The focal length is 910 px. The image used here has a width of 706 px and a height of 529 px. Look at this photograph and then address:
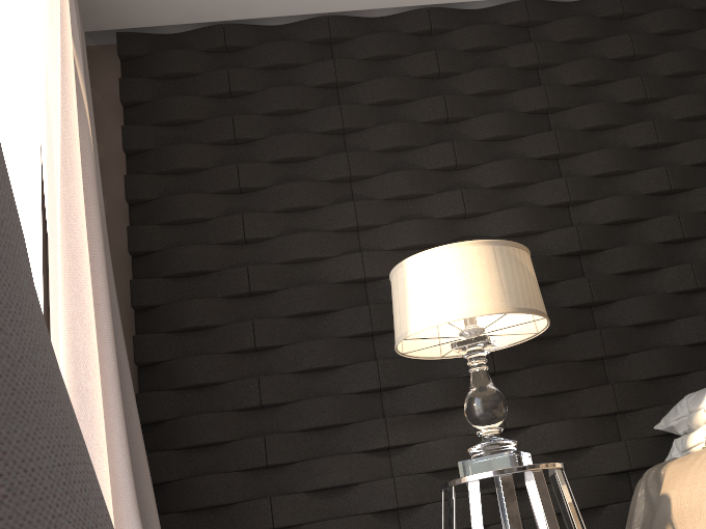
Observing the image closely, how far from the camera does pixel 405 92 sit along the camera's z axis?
349 centimetres

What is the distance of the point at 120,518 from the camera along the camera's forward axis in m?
2.33

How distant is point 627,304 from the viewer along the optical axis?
3.21 m

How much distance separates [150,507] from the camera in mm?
2715

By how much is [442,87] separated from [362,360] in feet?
3.72

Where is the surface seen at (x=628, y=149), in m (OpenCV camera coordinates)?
(1.06, -0.44, 3.42)

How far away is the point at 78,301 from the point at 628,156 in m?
2.08

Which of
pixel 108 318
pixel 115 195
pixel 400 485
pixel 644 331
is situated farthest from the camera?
pixel 115 195

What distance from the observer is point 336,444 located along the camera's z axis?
3.08m

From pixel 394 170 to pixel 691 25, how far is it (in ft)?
4.58

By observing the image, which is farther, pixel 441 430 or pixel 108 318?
pixel 441 430

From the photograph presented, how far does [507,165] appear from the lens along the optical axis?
3382mm

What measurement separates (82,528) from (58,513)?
13 millimetres

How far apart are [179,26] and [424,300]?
1773 mm

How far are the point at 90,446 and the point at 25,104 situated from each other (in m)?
0.82

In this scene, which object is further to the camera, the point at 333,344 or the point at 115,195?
the point at 115,195

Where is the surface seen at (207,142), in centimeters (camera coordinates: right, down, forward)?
(-53, -45, 344)

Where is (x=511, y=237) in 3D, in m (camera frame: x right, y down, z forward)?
(0.58, -0.10, 3.33)

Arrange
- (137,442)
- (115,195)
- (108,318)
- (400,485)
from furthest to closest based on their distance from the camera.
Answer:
(115,195)
(400,485)
(137,442)
(108,318)

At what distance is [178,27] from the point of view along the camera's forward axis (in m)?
3.68

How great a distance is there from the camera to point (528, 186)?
3.39m

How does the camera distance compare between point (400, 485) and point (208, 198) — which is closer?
point (400, 485)

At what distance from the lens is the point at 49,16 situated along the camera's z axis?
2514 mm
